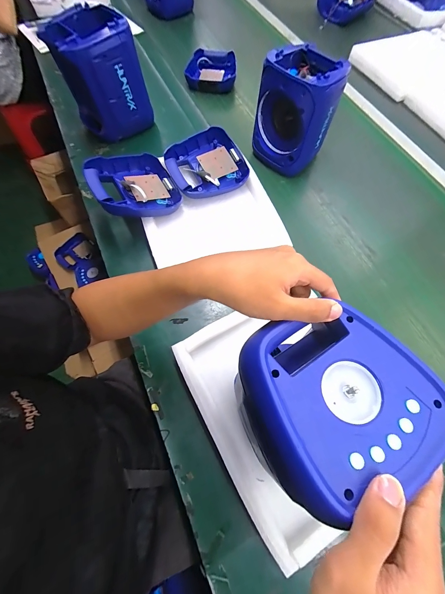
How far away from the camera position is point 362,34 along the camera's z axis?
46.35 inches

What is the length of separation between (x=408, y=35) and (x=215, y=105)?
2.742ft

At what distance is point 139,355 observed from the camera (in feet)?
1.617

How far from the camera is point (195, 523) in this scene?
39.6 centimetres

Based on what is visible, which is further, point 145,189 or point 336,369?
point 145,189

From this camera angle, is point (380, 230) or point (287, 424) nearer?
point (287, 424)

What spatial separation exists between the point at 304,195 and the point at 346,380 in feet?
1.924

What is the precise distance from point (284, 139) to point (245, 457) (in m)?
0.736

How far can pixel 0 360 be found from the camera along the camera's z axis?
265 mm

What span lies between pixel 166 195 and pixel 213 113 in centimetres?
50.7

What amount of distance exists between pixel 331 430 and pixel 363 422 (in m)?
0.029

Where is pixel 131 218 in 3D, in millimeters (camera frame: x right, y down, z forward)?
(-213, -186, 615)

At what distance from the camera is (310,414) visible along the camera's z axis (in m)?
0.218

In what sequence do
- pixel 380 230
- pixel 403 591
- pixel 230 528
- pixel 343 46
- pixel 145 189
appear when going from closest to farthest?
pixel 403 591
pixel 230 528
pixel 145 189
pixel 380 230
pixel 343 46

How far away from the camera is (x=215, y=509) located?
40.4cm

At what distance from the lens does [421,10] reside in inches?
43.45

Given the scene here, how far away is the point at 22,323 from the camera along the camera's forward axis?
11.10 inches

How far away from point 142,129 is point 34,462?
824 millimetres

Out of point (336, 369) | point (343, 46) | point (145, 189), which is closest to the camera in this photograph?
point (336, 369)

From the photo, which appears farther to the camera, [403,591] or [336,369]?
[336,369]

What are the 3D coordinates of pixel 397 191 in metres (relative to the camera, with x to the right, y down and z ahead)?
(0.531, -0.318, 0.745)

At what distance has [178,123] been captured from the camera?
2.837ft

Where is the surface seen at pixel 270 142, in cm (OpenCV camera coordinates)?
(13.4, -42.6, 69.6)
